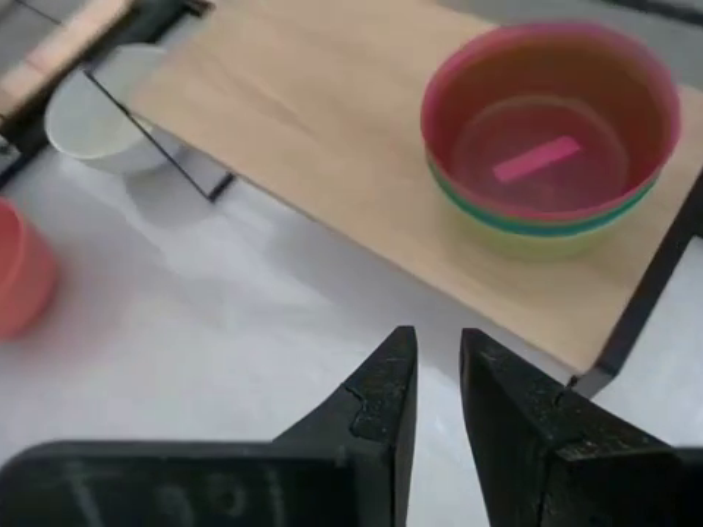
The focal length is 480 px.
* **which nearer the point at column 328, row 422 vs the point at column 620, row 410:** point at column 328, row 422
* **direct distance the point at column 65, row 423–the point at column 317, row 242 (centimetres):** 29.5
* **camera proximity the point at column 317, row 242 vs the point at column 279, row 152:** point at column 279, row 152
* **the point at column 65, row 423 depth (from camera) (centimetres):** 46.9
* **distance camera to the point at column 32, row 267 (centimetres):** 47.2
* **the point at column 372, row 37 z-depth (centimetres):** 37.4
